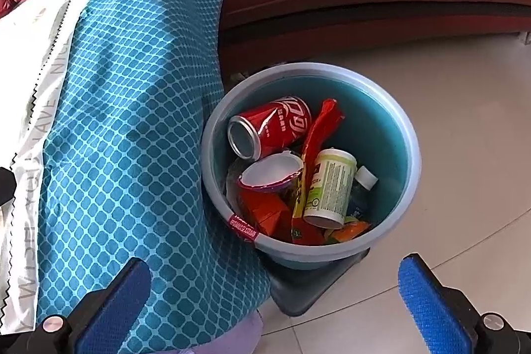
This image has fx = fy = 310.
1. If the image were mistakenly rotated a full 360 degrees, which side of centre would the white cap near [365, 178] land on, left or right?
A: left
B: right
B: right
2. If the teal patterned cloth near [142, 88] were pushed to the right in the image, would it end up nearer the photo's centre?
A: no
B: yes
B: yes
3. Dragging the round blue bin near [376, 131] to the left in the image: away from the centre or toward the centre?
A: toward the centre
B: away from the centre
A: toward the centre
